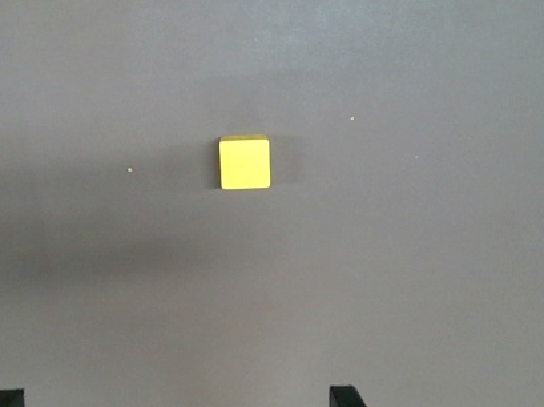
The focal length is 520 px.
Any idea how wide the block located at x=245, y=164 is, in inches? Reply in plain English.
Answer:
In reality, the block located at x=245, y=164 is 2.1 inches wide.
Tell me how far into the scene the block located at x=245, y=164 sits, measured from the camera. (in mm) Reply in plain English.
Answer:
The z-distance from the camera to the block located at x=245, y=164 is 519 millimetres.
